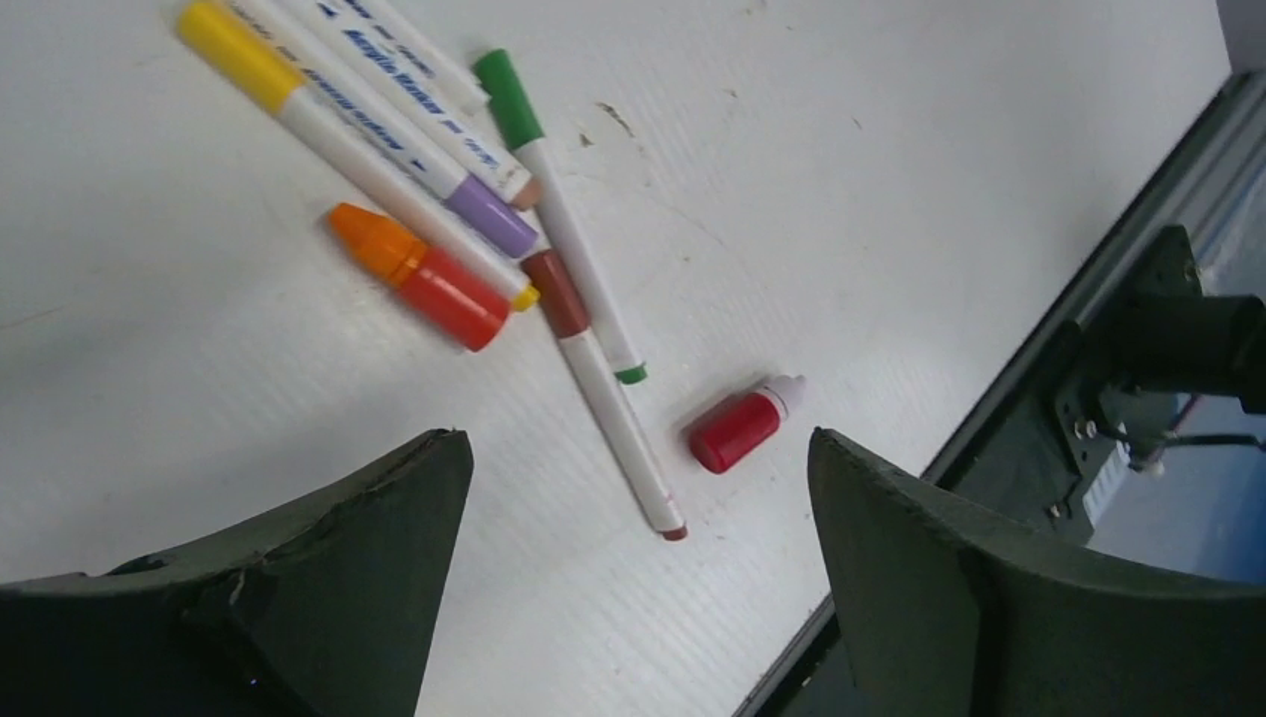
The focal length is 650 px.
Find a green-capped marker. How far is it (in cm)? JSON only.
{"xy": [494, 67], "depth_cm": 20.6}
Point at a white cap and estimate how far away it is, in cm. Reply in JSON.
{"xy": [784, 389], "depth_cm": 27.2}
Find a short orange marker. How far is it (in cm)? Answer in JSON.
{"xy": [433, 283], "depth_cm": 19.3}
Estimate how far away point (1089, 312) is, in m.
0.399
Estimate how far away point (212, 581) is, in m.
0.064
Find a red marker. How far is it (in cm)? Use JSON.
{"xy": [745, 424], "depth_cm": 25.5}
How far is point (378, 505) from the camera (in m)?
0.101
